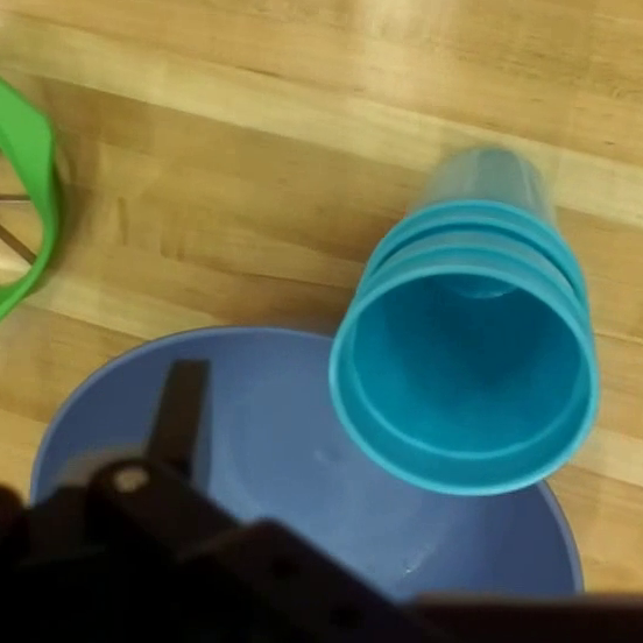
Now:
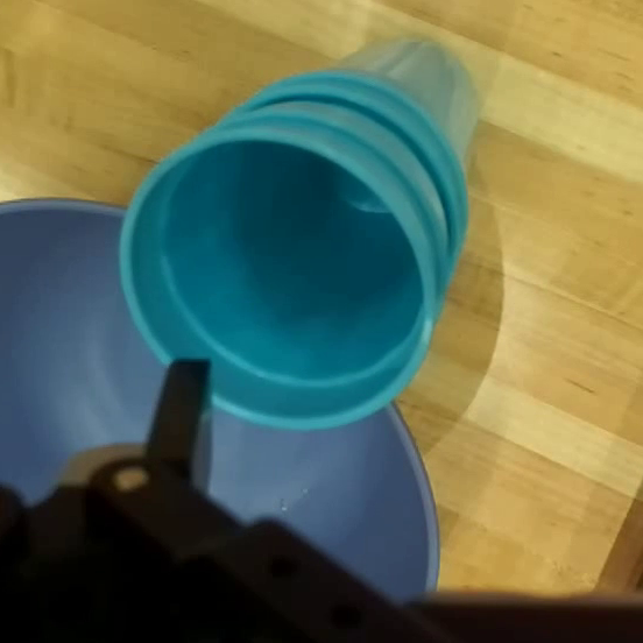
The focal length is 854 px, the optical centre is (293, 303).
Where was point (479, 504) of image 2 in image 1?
[588, 538]
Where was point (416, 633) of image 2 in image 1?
on the gripper
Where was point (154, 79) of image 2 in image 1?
[255, 207]
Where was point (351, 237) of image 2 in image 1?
[470, 323]
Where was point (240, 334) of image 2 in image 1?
[417, 422]
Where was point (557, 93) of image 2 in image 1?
[614, 175]
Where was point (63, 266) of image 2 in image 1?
hidden
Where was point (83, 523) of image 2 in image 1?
on the gripper
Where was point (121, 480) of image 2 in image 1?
on the gripper
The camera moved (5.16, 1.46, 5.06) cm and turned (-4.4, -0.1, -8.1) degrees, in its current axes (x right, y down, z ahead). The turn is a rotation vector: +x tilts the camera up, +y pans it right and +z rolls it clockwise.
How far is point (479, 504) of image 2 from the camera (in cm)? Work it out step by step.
In image 1: (588, 538)
Lens distortion: small
With the camera's turn undone = (588, 538) rotated by (4.4, 0.1, 8.1) degrees = (553, 507)
Disparity in x = 553 - 479 = 74 px
Pixels from centre = 553 - 293 = 260 px
Depth = (focal length * move right - pixels from centre * move ahead) / disparity = (854 * 5.16 - 260 * 5.06) / 74 = (4406.64 - 1315.6) / 74 = 3091.04 / 74 = 41.8 cm
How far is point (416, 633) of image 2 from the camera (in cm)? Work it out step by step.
In image 1: it moves with the camera, so can't triangulate
Estimated depth ≈ 7.9 cm
